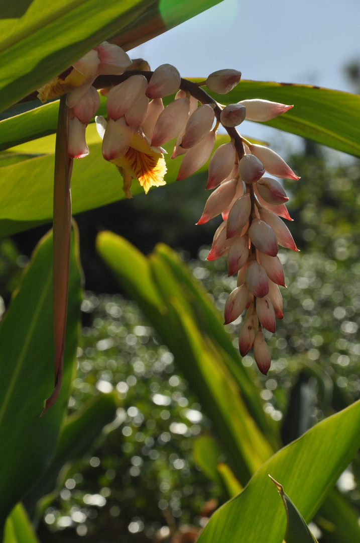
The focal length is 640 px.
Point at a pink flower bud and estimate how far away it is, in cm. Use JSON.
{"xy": [263, 109], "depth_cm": 34.9}
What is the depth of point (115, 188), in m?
0.55
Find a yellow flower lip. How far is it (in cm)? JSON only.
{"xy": [143, 162], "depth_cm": 37.4}
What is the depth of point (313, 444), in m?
0.46
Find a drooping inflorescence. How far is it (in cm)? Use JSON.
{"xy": [196, 145], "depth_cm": 34.9}
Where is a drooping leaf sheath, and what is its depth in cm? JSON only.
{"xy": [61, 247], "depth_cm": 32.3}
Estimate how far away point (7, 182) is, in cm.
49.5
